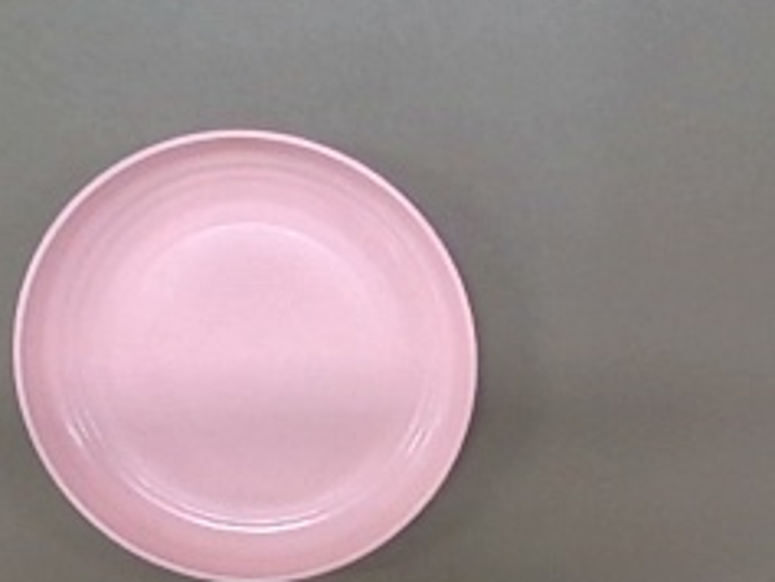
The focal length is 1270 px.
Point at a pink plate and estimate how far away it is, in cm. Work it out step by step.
Pixel: (246, 325)
Opposite edges: (17, 356), (475, 356)
Span in the image = 475 - 17 = 458 px
Real span ≈ 19.7 cm
Depth = focal length × real span / span in the image = 1270 × 19.7 / 458 = 54.6 cm
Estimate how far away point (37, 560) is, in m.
0.590
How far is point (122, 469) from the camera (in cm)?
57.1
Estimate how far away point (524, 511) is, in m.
0.591
